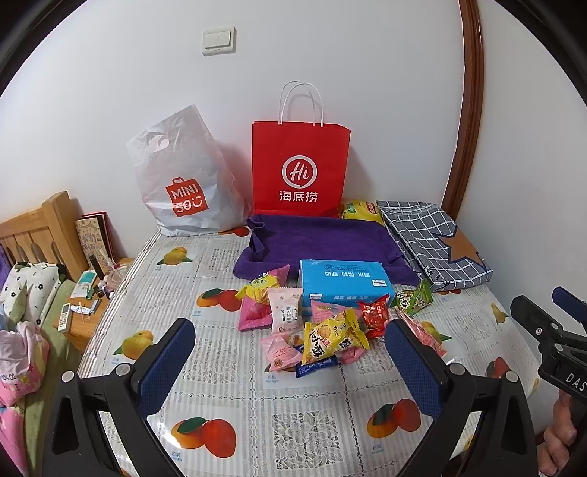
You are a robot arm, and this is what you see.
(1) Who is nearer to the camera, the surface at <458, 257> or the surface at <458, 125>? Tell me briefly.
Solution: Closer: the surface at <458, 257>
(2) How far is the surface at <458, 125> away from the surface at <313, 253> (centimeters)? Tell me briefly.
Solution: roughly 69.7 centimeters
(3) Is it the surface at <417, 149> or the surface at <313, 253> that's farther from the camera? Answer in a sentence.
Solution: The surface at <417, 149> is the more distant one.
